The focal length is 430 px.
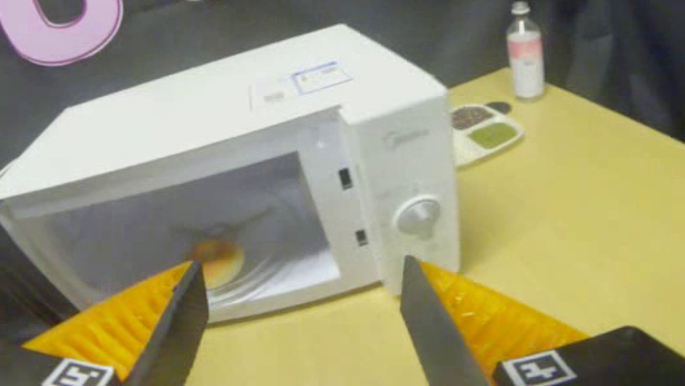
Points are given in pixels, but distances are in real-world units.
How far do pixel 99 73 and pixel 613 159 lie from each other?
865 mm

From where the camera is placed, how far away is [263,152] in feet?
1.030

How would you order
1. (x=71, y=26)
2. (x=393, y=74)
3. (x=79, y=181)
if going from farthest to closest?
(x=71, y=26) → (x=393, y=74) → (x=79, y=181)

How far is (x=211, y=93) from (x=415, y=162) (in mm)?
218

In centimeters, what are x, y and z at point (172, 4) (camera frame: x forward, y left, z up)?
(56.9, 28.0, 34.2)

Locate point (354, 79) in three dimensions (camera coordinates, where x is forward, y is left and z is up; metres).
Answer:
(0.346, -0.011, 0.111)

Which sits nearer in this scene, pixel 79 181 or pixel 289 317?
pixel 79 181

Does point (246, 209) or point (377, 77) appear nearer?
point (377, 77)

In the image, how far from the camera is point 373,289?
462 millimetres

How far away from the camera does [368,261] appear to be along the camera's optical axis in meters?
0.425

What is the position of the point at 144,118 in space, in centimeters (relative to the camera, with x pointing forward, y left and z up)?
(37.3, 19.8, 7.7)

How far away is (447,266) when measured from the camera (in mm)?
422

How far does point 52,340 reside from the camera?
0.286 feet

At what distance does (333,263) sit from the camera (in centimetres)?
45.0

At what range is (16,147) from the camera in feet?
2.177

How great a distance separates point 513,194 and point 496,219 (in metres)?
0.055

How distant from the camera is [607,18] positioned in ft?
2.580

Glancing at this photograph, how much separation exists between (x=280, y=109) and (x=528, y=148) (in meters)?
0.439

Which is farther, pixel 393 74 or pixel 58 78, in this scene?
pixel 58 78

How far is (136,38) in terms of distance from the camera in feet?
1.936

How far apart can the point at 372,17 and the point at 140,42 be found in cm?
41.9

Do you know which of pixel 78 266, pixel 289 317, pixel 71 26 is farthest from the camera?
pixel 71 26

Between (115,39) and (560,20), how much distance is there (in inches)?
37.52
